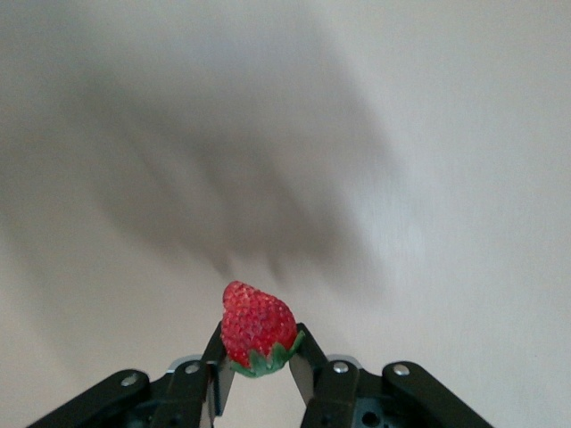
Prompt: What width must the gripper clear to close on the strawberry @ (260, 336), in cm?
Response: Around 3.1cm.

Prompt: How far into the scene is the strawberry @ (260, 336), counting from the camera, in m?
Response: Around 0.131m.

